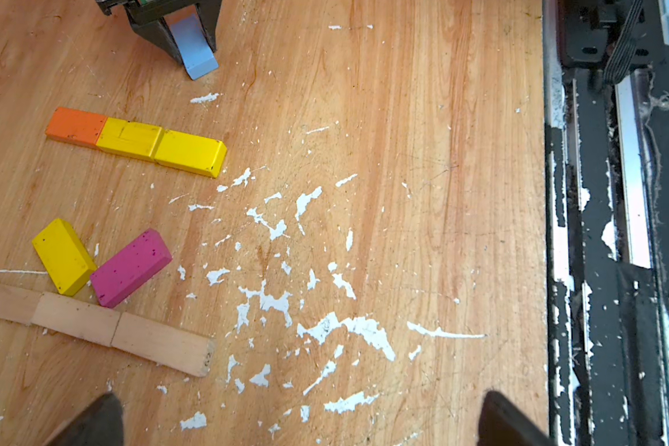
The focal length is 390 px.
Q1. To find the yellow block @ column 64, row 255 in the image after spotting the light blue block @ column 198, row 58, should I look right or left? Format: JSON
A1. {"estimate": "left"}

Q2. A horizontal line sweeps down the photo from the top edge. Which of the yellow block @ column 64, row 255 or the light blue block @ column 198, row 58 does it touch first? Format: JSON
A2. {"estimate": "the light blue block"}

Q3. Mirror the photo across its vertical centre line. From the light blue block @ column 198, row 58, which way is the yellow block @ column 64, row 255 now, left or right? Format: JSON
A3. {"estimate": "right"}

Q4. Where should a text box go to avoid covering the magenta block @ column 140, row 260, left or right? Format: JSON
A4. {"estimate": "right"}

